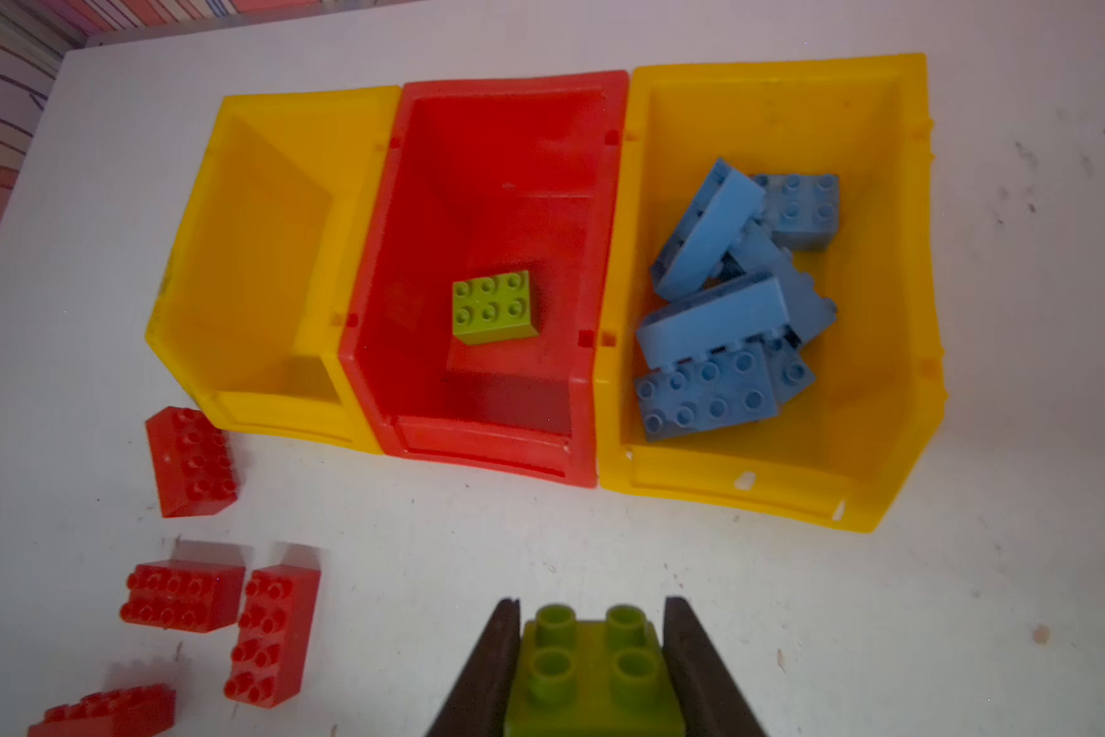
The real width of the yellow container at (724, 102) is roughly 12.0 centimetres.
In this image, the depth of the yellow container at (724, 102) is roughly 19.5 centimetres.
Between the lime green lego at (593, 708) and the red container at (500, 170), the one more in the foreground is the lime green lego.
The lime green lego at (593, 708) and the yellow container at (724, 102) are 21.9 centimetres apart.
